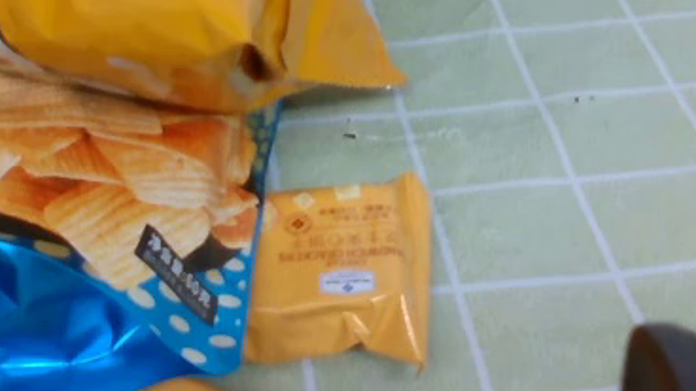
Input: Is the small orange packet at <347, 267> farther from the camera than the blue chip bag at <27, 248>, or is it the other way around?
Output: small orange packet
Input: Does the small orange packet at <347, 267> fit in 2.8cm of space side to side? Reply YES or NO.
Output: NO
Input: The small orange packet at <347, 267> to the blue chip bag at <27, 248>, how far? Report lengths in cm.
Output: 9.4
